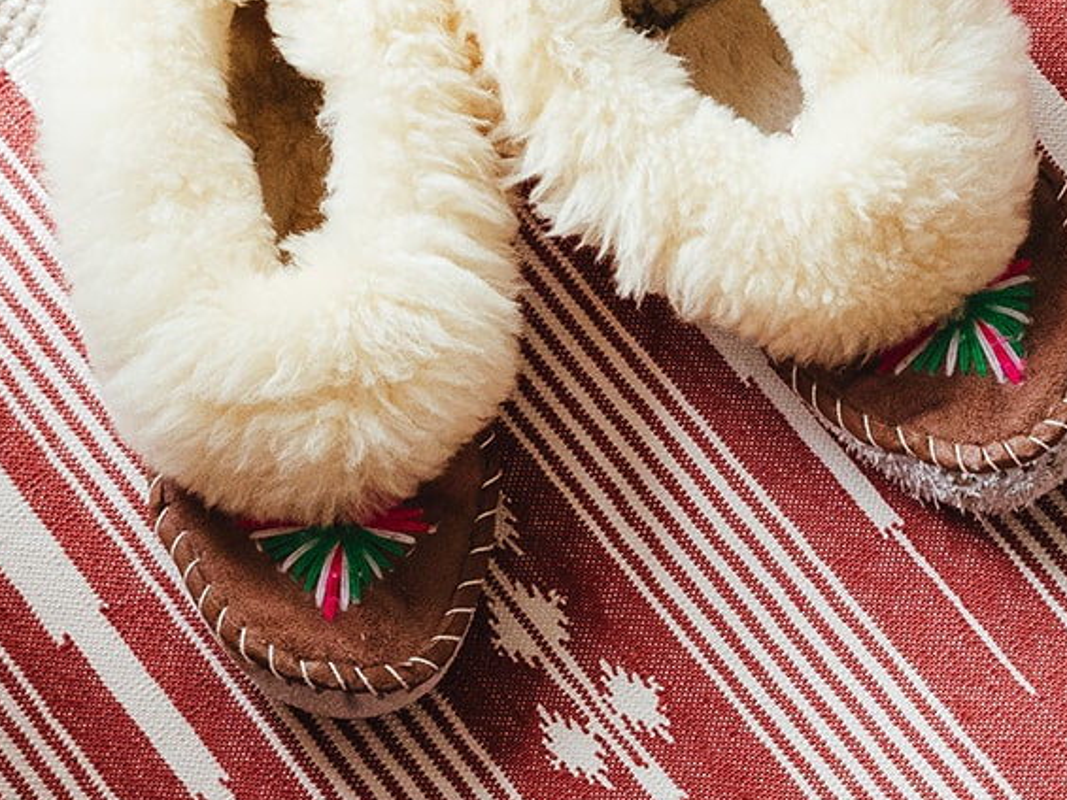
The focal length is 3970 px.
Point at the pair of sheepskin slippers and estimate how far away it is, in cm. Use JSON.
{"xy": [629, 114], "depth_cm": 109.1}
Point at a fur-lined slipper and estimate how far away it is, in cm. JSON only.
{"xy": [286, 244], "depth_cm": 112.1}
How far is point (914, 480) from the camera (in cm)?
112.5
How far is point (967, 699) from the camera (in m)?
1.129
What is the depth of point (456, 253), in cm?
109.2
